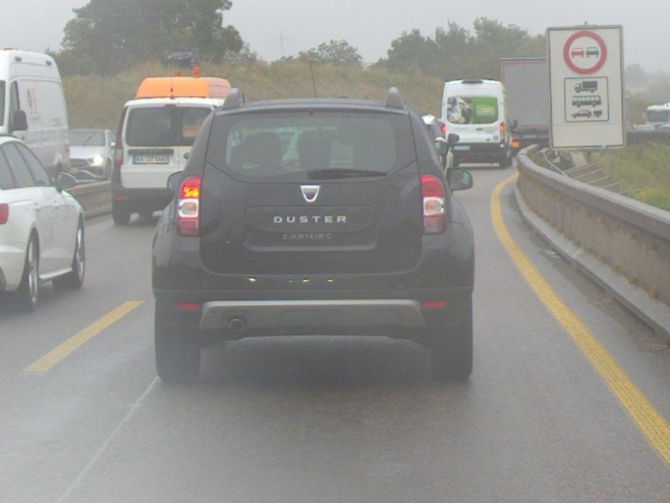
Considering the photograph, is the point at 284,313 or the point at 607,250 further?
the point at 607,250

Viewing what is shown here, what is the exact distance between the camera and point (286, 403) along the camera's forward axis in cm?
1400

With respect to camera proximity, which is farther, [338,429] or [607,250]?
[607,250]

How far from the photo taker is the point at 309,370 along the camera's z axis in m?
14.0

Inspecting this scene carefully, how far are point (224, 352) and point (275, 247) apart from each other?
2.26ft

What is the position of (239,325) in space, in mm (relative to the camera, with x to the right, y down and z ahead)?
(-514, 395, 14100)

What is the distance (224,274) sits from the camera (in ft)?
46.3

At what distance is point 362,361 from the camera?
46.3 ft

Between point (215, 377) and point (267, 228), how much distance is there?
85cm

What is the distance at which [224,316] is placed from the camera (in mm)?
14045

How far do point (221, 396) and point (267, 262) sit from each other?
759 mm

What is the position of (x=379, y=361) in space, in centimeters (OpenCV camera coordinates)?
(24, 59, 1405)

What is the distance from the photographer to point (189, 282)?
555 inches

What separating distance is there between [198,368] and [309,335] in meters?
0.63

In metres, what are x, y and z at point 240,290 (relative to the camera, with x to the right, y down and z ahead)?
(-0.51, 0.21, 14.08)

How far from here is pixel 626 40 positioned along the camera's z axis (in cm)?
4272

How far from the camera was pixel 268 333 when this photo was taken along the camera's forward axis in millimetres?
14185

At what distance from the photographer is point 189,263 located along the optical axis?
14.1 metres

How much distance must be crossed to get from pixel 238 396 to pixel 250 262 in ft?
2.35

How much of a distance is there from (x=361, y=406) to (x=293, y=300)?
0.68 metres
